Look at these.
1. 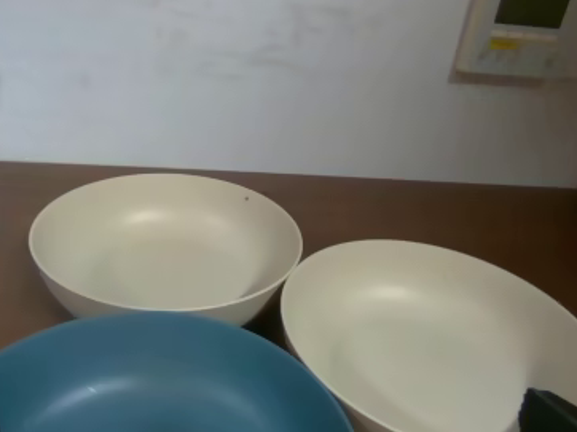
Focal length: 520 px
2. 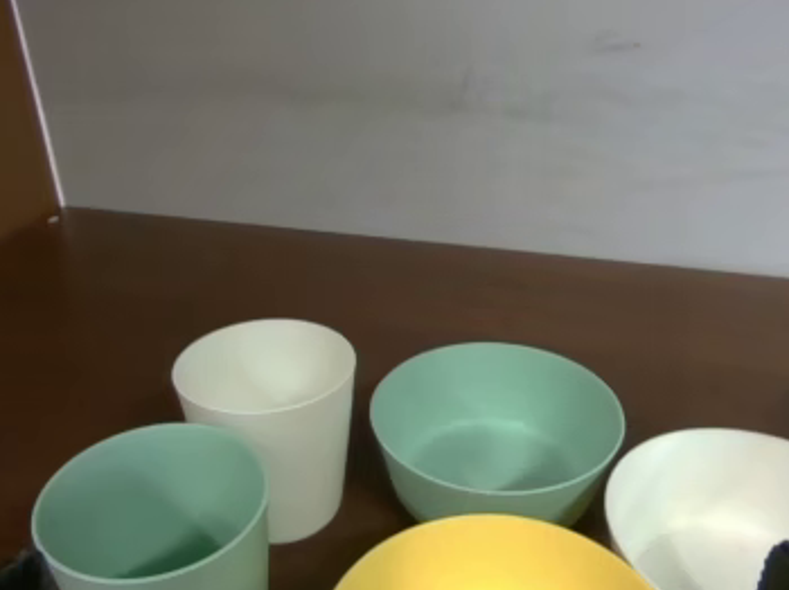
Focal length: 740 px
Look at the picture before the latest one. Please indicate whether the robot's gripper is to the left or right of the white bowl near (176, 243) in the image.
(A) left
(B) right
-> B
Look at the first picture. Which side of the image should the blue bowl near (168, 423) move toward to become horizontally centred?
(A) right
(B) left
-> A
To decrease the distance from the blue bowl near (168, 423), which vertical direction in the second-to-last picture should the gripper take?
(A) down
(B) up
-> A
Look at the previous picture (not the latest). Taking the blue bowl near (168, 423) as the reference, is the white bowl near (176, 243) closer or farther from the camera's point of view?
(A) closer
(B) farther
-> B
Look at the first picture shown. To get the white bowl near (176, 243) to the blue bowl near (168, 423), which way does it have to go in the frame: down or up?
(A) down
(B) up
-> A
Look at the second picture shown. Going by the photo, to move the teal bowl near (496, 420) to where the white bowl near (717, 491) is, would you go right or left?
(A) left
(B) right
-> B
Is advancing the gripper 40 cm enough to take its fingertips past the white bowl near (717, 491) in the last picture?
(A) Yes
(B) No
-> A
